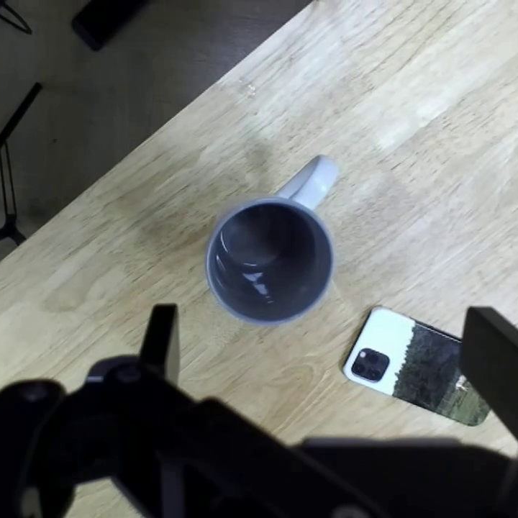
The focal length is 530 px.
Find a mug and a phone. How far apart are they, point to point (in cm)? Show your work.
Mug: at (270, 260), depth: about 46.5 cm
Phone: at (412, 366), depth: about 48.9 cm
Difference in the image plane: about 16.6 cm
Depth difference = 48.9 - 46.5 = 2.4 cm
Straight-line distance = sqrt(difference in the image plane^2 + depth difference^2) = sqrt(16.6^2 + 2.4^2) = 16.8 cm
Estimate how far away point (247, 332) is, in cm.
48.6
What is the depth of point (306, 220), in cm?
36.4
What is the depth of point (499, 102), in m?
0.448
